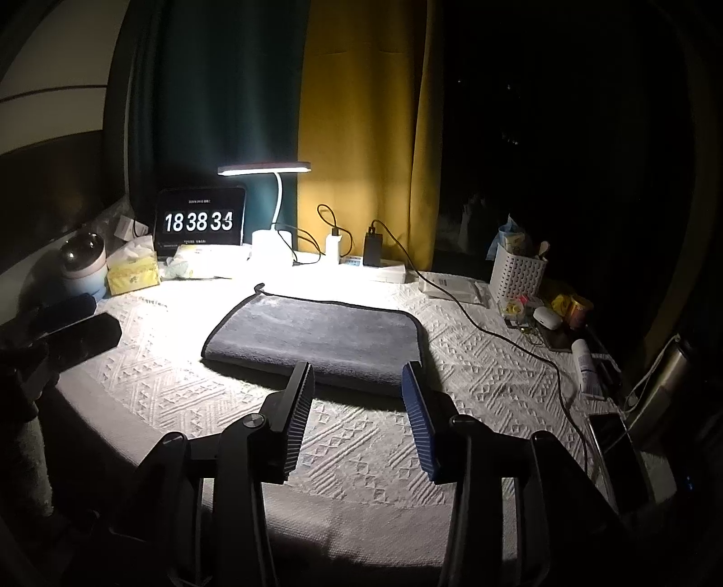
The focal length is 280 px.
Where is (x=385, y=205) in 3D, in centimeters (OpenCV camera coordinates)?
(5.9, -19.9, 59.5)

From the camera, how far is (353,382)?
315 millimetres

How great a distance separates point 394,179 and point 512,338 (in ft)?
1.30

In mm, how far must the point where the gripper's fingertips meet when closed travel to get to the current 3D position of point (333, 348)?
249

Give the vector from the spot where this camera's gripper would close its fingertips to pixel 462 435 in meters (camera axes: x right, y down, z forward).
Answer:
(0.030, 0.006, -0.056)

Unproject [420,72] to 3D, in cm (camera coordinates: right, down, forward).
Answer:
(12.4, -44.4, 41.5)

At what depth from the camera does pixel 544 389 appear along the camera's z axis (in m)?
0.32

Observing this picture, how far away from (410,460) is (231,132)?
0.77 meters

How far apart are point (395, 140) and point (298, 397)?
54.9 cm

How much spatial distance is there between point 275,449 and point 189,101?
0.82 metres

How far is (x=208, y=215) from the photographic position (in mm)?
601

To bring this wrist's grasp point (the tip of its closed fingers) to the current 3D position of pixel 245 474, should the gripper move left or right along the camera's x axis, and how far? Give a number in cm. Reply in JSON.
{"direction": "left", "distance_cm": 3.0}

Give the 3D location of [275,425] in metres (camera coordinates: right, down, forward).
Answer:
(-0.026, 0.041, 0.078)

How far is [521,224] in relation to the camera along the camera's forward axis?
0.57 metres

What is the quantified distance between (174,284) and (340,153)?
452mm

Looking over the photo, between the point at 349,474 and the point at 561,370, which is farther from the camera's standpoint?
the point at 561,370

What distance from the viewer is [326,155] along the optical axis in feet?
1.82

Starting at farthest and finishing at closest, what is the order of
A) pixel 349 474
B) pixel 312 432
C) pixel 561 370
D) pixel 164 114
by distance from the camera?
1. pixel 164 114
2. pixel 561 370
3. pixel 312 432
4. pixel 349 474

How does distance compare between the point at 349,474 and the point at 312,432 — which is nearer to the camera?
the point at 349,474

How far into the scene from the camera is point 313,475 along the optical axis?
0.22m

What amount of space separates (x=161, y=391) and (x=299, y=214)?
1.652 ft

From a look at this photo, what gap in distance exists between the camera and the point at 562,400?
0.954 feet

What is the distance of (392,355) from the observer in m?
0.37

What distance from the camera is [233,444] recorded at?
6.6cm

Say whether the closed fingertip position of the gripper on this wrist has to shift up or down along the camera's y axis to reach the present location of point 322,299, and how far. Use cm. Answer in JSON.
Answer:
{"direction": "up", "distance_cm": 2.9}

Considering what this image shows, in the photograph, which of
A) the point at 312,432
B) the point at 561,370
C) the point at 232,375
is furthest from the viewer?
the point at 561,370
